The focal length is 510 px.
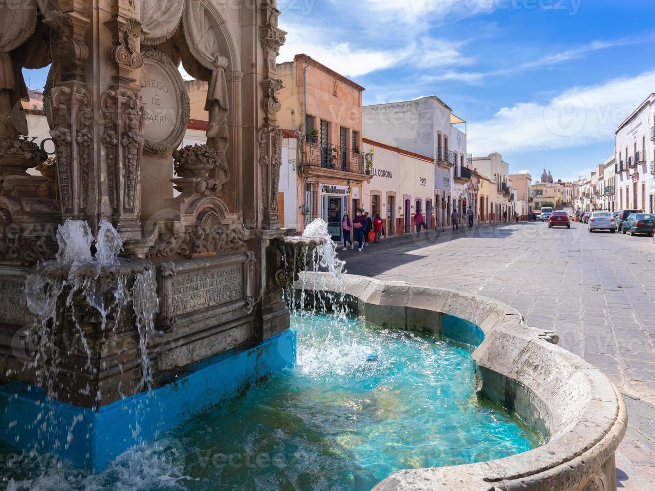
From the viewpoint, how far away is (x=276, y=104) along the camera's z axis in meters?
4.68

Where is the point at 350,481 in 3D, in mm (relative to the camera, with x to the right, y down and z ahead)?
(131, 1336, 2858)

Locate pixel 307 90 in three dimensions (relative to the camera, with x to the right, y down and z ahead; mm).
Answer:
(-816, -6317, 20682)

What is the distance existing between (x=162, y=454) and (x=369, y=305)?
3.65 meters

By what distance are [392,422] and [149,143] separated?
2848 mm

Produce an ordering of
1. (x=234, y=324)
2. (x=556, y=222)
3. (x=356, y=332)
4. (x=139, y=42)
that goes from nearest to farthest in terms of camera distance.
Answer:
(x=139, y=42)
(x=234, y=324)
(x=356, y=332)
(x=556, y=222)

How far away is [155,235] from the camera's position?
11.5ft

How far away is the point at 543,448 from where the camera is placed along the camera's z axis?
2152 millimetres

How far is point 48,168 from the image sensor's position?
4.01 meters

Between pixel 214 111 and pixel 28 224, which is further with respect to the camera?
pixel 214 111

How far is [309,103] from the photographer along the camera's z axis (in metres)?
20.9

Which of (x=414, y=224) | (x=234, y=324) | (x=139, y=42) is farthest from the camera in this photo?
(x=414, y=224)

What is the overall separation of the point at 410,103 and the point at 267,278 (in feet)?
110

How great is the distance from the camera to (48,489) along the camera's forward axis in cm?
281

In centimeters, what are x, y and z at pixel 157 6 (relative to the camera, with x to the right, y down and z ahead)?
(-129, -181, 385)

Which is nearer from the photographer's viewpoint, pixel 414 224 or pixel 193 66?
pixel 193 66

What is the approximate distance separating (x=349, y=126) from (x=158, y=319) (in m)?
21.3

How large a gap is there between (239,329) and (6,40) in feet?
9.35

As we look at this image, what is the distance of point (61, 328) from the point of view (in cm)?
325

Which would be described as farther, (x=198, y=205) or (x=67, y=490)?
(x=198, y=205)

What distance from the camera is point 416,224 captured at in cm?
2807

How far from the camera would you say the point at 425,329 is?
19.8ft

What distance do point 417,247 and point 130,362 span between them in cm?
1885
